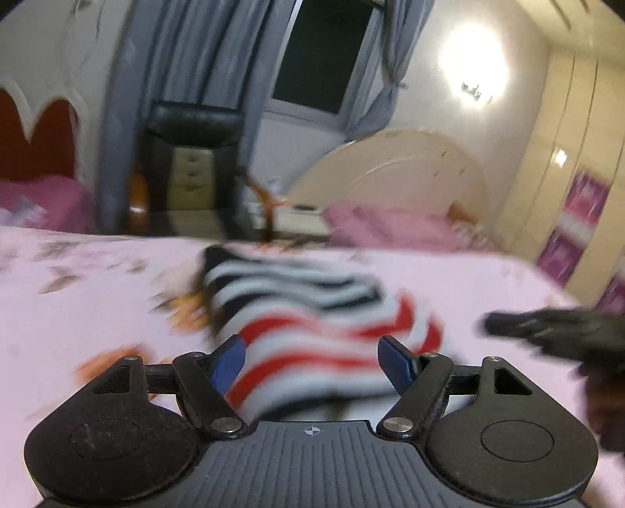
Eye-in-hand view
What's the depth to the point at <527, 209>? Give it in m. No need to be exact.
2.3 metres

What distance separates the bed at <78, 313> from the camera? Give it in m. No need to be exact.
0.2 metres

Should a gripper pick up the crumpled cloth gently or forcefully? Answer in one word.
Gently

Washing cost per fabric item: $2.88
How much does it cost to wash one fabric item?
Washing one fabric item costs $2.88.

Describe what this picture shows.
A black gripper faces a striped cloth on a pale floral bedspread, in a bedroom with a dark office chair, a curtained window and a lit wall lamp.

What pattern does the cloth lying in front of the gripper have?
It has stripes in black, white and red.

